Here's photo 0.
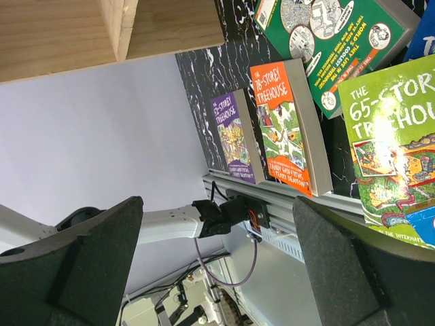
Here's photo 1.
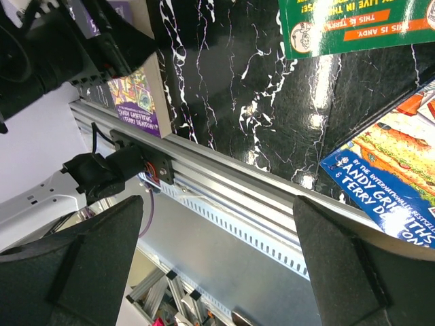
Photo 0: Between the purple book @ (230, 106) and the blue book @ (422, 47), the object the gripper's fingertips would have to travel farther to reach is the purple book.
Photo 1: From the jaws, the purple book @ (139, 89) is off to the left as seen in the photo.
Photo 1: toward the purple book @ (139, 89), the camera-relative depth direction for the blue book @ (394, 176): farther
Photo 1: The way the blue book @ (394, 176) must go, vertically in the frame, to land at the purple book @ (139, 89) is up.
